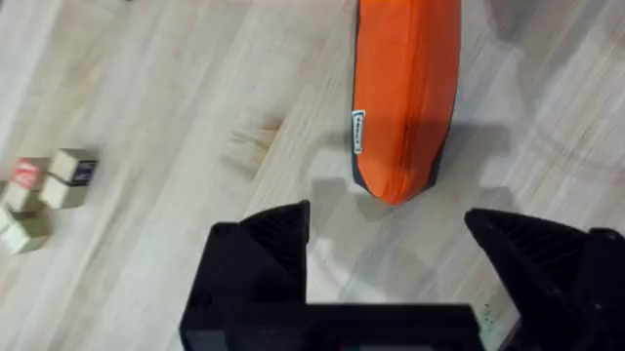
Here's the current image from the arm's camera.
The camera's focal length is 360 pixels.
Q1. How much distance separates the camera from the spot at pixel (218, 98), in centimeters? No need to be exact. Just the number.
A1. 38

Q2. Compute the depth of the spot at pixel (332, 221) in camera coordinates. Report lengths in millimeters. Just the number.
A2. 361

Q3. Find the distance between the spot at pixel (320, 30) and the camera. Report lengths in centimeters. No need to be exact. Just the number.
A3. 35

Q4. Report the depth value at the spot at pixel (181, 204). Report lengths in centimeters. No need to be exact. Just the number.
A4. 40

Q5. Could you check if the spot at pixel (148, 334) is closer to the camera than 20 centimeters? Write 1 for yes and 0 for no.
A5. 0

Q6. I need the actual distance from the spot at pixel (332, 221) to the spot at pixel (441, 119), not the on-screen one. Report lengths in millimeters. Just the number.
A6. 145

